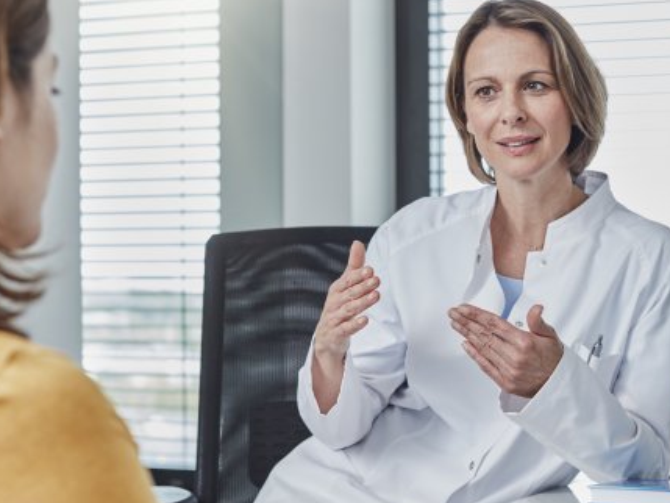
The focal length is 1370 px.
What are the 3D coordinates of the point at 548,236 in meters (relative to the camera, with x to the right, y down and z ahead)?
(0.34, -0.02, 2.15)

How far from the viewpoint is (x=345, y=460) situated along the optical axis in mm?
2185

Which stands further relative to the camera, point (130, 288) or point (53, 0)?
point (130, 288)

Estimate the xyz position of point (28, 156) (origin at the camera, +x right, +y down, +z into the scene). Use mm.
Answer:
(-178, -55, 808)

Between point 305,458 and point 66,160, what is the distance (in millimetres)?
1399

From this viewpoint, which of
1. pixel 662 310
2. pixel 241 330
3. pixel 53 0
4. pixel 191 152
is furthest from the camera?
pixel 191 152

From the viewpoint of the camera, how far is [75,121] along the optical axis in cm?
350

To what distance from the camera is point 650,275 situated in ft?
6.71

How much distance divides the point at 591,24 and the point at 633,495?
2.31 meters

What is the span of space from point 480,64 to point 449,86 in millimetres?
97

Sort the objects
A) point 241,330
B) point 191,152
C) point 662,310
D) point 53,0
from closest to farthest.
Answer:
point 662,310, point 241,330, point 53,0, point 191,152

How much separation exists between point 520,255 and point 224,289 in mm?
600

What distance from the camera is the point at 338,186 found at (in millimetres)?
3464

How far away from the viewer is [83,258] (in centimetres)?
396

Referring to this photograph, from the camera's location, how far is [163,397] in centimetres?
389

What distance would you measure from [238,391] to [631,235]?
0.79m

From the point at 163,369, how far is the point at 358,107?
3.16 ft

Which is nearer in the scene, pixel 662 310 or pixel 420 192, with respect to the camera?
pixel 662 310

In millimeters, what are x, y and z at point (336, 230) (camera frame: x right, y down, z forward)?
(3, -39, 2528)

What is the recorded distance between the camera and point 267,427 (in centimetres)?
248

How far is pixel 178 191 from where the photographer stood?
382 centimetres

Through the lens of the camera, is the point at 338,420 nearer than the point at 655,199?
Yes

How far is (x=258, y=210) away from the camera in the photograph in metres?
3.72
